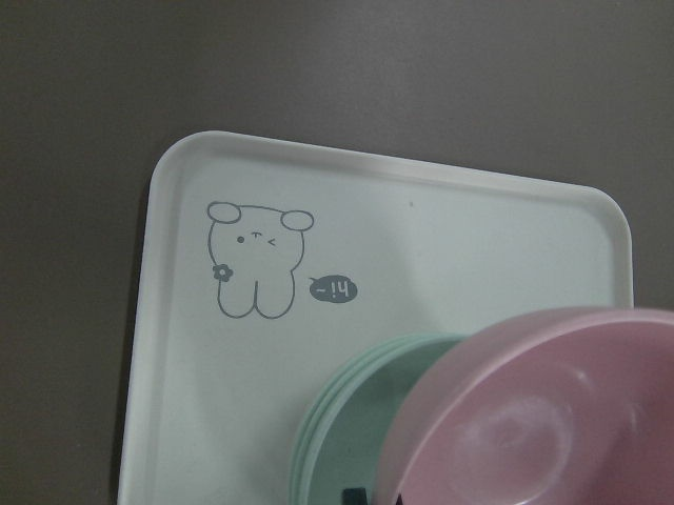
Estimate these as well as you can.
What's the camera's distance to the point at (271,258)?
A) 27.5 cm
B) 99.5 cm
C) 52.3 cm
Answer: A)
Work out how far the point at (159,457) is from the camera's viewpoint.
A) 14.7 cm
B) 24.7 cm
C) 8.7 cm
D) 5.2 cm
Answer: B)
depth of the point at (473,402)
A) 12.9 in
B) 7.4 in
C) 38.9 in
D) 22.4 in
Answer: B)
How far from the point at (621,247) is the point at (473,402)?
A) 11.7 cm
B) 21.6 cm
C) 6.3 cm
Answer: B)
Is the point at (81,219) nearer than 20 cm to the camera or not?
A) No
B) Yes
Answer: A)
